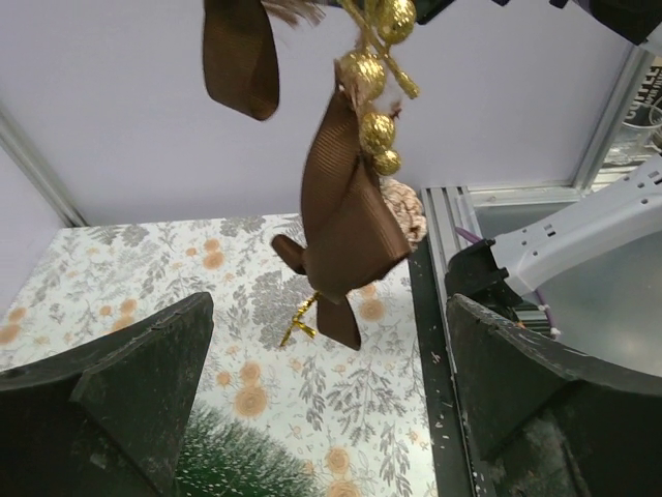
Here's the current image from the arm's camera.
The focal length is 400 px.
- At what distance from the camera does pixel (438, 168) appear?
A. 762 millimetres
B. 2753 millimetres
C. 5234 millimetres
D. 1448 millimetres
- A
- distance camera pixel (500, 307)
A. 475 millimetres
B. 1019 millimetres
C. 2190 millimetres
- A
- How long would a straight line from pixel (36, 291) to pixel (438, 168) be?
A. 388 millimetres
B. 773 millimetres
C. 1541 millimetres
D. 194 millimetres
- B
- What's the distance from my viewpoint to pixel (557, 145)?
A. 388 millimetres
B. 720 millimetres
C. 209 millimetres
- B
